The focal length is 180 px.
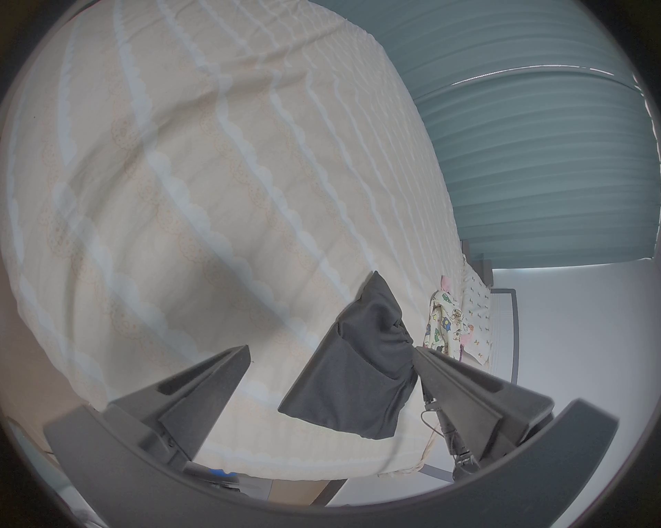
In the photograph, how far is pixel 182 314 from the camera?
0.356 feet

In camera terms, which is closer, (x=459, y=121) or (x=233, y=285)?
(x=233, y=285)

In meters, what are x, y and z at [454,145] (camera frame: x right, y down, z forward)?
(0.949, -0.891, 1.016)

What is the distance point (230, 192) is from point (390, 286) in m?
0.295

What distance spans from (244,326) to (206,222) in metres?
0.095

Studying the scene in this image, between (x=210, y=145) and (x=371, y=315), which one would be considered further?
(x=371, y=315)

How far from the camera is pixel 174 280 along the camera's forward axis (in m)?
0.107

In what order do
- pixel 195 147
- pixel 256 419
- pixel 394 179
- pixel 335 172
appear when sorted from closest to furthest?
pixel 195 147 < pixel 256 419 < pixel 335 172 < pixel 394 179

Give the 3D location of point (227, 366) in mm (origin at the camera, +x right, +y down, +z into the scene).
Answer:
(-48, 48, 71)

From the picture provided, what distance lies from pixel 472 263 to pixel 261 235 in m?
2.084

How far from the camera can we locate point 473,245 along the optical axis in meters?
1.464

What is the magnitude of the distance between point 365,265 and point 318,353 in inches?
5.69

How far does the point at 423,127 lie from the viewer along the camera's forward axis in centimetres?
78.7

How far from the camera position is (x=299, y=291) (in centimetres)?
18.8

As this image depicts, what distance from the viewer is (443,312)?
50.5 cm

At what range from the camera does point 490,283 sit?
4.202 ft

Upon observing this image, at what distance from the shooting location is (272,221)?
17.1 cm

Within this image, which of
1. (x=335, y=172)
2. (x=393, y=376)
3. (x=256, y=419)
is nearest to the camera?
(x=256, y=419)

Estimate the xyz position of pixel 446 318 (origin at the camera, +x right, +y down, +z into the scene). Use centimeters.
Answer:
(37.5, 17.4, 49.3)

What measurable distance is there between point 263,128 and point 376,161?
239 mm

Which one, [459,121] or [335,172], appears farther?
[459,121]

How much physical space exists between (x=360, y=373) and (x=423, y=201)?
1.789ft

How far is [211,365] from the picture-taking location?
6.4cm
